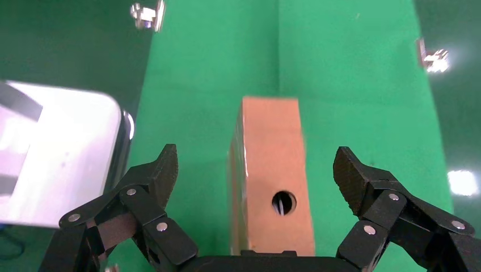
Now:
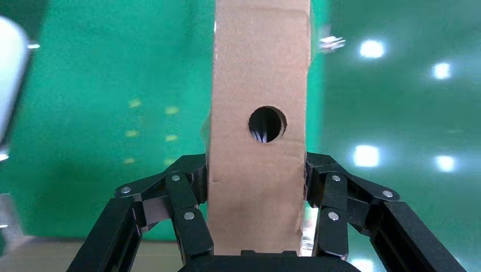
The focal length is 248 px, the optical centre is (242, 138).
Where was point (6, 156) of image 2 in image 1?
hidden
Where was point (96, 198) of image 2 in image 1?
hidden
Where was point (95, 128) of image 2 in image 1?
[199, 181]
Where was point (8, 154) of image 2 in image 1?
hidden
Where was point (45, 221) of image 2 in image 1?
out of view
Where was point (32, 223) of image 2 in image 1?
out of view
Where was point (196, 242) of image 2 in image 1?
on the gripper
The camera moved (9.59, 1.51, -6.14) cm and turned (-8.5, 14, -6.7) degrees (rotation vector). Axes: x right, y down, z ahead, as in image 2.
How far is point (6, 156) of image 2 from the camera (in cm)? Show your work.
Match in image 1: hidden, so can't triangulate
Estimated depth ≈ 42.3 cm
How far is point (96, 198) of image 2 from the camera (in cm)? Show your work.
Match in image 1: hidden, so can't triangulate
Estimated depth ≈ 45.3 cm
